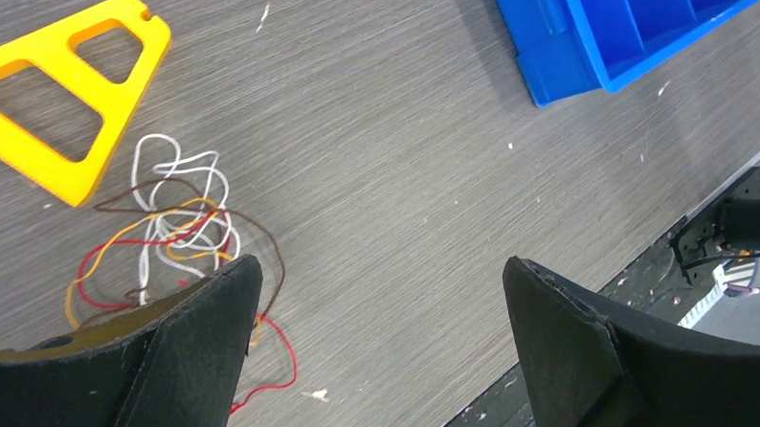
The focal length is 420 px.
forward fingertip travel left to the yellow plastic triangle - 5.8 inches
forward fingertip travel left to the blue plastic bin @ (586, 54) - 8.5 inches
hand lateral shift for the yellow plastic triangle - left by 8.1 inches
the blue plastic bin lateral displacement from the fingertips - right by 6.0 inches
